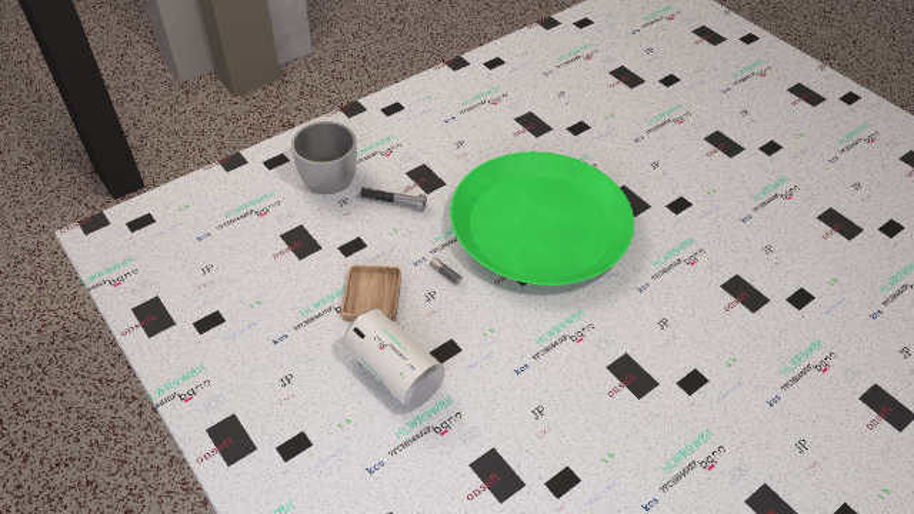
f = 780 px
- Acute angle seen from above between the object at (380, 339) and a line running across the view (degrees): 46°
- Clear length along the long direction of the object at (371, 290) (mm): 82 mm
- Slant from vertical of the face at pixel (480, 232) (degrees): 89°
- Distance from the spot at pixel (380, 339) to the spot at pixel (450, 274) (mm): 175 mm
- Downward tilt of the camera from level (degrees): 49°
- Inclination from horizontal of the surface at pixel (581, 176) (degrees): 42°
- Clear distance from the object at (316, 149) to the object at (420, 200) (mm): 24 mm
